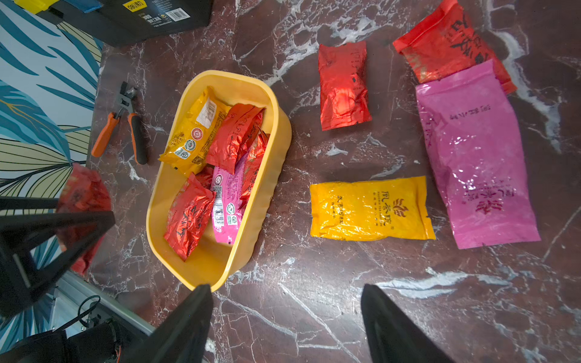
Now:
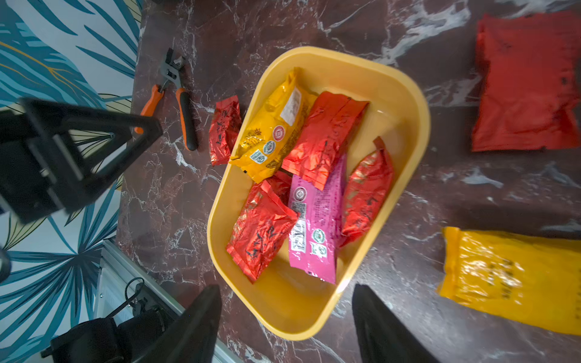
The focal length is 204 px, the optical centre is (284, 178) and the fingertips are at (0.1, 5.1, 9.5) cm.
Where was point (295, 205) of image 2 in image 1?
[215, 188]
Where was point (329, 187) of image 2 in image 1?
[238, 171]
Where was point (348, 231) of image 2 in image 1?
[243, 196]
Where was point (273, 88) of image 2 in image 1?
[193, 101]
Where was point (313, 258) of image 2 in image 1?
[230, 228]
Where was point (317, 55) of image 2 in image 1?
[219, 76]
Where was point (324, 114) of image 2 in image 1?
[233, 118]
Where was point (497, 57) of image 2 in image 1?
[324, 69]
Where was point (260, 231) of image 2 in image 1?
[185, 210]
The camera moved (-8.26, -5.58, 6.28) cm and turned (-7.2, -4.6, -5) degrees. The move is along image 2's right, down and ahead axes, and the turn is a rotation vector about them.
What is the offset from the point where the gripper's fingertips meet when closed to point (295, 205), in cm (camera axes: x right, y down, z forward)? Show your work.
In image 1: (215, 188)
Lens distortion: small
With the camera's turn undone = (215, 188) rotated by (7.2, 4.6, 5) degrees = (233, 157)
Shift in x = 233 − 295 = -62 px
Pixels from centre = 233 − 284 = -51 px
Depth = (focal length × move right − pixels from centre × move ahead) ÷ shift = (204 × (-8.26) − (-51) × 6.28) ÷ (-62) = (-1685.04 − (-320.28)) ÷ (-62) = -1364.76 ÷ (-62) = 22.0 cm
Right of the camera ≈ 1.2 cm
Down from the camera ≈ 2.7 cm
Offset = (right, down, depth) − fingertips = (1.2, 2.7, 22.0) − (0.1, 5.1, 9.5) = (1.1, -2.4, 12.5) cm
Would closing now pinch that exact spot? no
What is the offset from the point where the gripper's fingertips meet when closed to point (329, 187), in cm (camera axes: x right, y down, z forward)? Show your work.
In image 1: (238, 171)
Lens distortion: small
With the camera's turn undone = (238, 171) rotated by (7.2, 4.6, 5) degrees = (256, 142)
Shift in x = 256 − 329 = -73 px
Pixels from centre = 256 − 284 = -28 px
Depth = (focal length × move right − pixels from centre × move ahead) ÷ shift = (204 × (-8.26) − (-28) × 6.28) ÷ (-73) = (-1685.04 − (-175.84)) ÷ (-73) = -1509.2 ÷ (-73) = 20.7 cm
Right of the camera = (x − centre x) × depth ÷ focal length = (329 − 284) × 20.7 ÷ 204 = 4.6 cm
Down from the camera = (y − centre y) × depth ÷ focal length = (187 − 178) × 20.7 ÷ 204 = 0.9 cm
Offset = (right, down, depth) − fingertips = (4.6, 0.9, 20.7) − (0.1, 5.1, 9.5) = (4.5, -4.2, 11.2) cm
Would closing now pinch that exact spot? no
